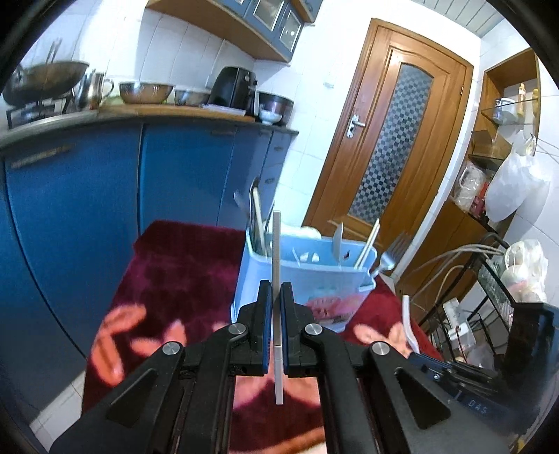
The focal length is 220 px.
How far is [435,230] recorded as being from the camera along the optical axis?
1181mm

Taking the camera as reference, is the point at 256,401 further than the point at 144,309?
No

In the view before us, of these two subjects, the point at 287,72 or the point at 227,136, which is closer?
the point at 227,136

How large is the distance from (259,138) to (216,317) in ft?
3.271

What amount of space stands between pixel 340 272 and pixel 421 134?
4.976ft

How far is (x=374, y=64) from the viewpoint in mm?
1080

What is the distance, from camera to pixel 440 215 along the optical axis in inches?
46.38

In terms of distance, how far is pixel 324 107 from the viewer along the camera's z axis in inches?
53.41

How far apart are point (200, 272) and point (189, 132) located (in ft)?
1.569

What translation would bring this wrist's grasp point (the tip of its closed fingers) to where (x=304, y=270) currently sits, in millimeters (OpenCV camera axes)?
(27, 5, 97)

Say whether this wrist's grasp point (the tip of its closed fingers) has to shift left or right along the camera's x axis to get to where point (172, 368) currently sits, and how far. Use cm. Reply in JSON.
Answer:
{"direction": "left", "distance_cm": 3.6}

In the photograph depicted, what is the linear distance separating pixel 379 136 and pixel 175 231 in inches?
57.06

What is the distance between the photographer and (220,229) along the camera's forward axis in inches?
19.58

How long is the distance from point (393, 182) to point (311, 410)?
1.555 m

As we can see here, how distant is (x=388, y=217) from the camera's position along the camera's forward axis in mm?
1480

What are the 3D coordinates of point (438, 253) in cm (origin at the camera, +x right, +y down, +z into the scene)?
(97.4, 12.7, 104.4)

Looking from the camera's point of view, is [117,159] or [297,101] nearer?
[117,159]

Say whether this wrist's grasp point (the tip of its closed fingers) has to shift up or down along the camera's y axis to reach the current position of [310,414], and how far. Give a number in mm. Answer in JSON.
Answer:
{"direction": "down", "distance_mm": 181}

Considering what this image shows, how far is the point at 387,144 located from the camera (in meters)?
1.303

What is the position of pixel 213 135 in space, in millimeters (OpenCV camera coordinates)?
(-242, -362, 717)

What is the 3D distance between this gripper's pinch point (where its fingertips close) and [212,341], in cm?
6.5

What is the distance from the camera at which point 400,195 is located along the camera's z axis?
1.387 meters

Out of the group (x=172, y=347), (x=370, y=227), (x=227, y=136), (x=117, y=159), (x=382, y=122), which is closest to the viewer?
(x=172, y=347)

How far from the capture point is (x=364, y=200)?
152.1 cm

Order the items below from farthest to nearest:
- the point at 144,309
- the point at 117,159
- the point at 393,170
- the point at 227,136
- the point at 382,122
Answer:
1. the point at 393,170
2. the point at 382,122
3. the point at 227,136
4. the point at 117,159
5. the point at 144,309

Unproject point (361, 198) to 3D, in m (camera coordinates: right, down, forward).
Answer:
(0.624, -0.257, 1.525)

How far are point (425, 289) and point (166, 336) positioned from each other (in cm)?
133.4
